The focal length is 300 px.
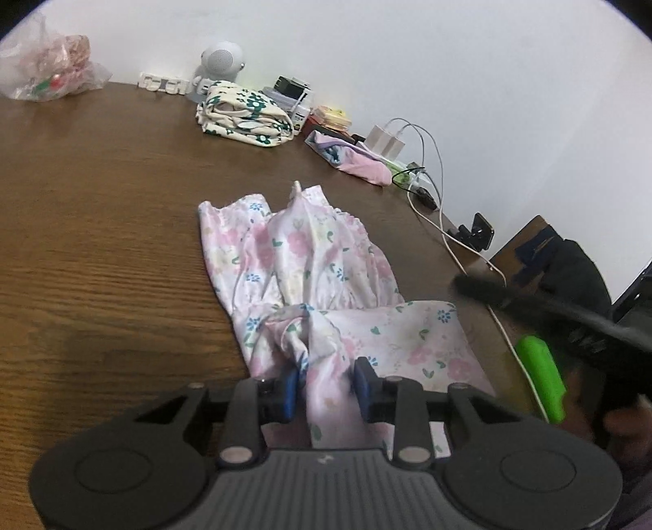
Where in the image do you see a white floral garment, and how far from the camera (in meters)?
(309, 261), 0.183 meters

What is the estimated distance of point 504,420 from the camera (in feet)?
0.23

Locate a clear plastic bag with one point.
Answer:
[48, 73]

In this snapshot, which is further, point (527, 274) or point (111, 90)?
point (527, 274)

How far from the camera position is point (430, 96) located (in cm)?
63.8

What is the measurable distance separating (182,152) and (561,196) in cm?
138.2

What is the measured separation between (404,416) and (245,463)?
44 millimetres

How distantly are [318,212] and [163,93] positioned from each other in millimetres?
497

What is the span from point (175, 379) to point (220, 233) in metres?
0.11

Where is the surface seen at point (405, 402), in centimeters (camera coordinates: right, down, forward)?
(2.4, 3.2, 8.5)

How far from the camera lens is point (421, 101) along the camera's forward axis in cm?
64.6

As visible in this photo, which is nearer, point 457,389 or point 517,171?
point 457,389

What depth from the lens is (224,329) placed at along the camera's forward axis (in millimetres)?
174

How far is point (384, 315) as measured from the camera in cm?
18.3

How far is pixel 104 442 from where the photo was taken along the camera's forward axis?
0.05 metres

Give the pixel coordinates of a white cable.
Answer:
[444,228]

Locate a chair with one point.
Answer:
(567, 266)

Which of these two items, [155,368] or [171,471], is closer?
[171,471]

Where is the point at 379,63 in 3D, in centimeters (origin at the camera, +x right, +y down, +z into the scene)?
(12.2, -53.7, 54.4)

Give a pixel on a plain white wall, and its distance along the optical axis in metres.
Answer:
(448, 61), 0.561 metres

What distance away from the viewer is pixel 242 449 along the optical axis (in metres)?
0.06

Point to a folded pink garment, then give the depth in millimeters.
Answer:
(354, 161), 491 millimeters

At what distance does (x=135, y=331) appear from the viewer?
0.14 meters
